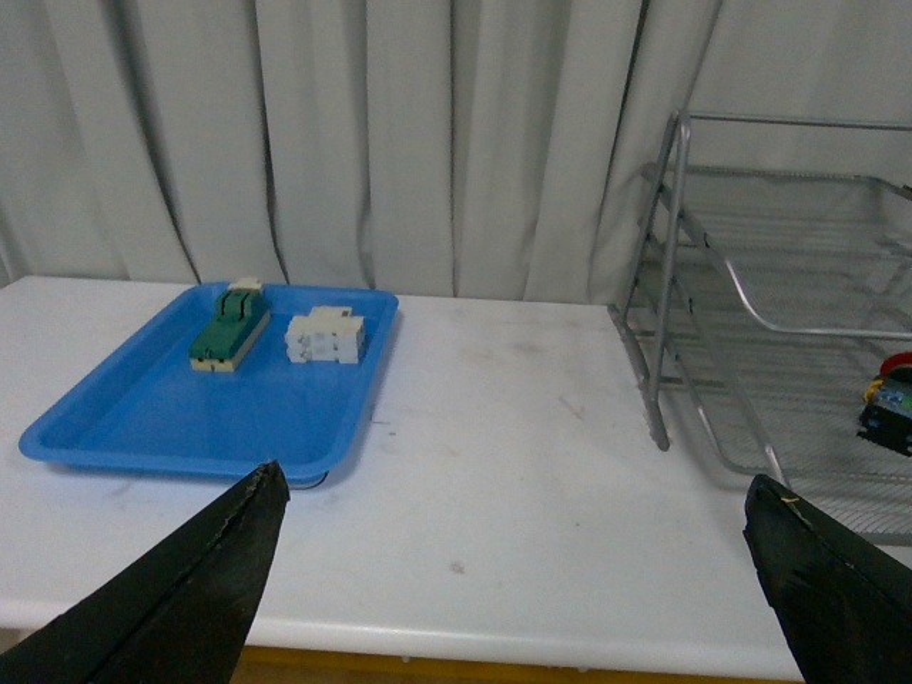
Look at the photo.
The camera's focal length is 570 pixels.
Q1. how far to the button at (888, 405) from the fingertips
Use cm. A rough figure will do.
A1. 39 cm

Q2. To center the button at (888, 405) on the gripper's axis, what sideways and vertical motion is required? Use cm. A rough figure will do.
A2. right by 28 cm; down by 15 cm

